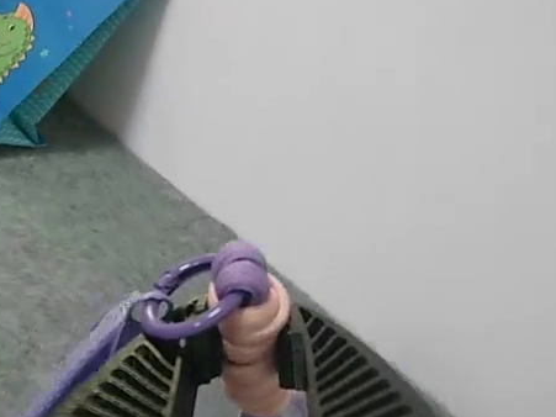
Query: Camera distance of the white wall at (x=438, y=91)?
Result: 432 mm
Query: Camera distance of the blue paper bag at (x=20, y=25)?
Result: 537 mm
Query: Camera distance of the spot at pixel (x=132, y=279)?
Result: 473 mm
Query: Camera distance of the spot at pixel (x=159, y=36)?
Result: 571 mm
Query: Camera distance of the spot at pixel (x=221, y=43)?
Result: 532 mm
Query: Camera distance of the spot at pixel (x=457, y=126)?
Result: 430 mm
